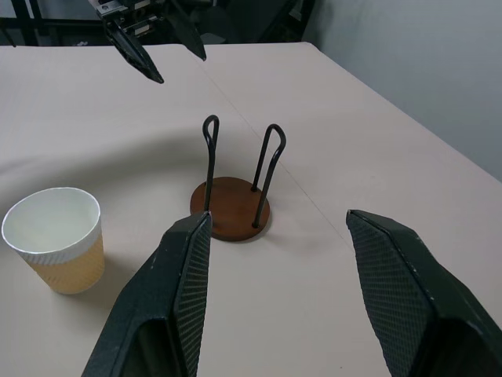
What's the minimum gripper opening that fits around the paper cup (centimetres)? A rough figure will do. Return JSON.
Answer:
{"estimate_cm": 10}
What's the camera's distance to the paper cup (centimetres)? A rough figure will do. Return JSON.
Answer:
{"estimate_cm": 28}
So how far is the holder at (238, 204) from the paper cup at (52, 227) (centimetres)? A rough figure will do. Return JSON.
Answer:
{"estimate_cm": 20}
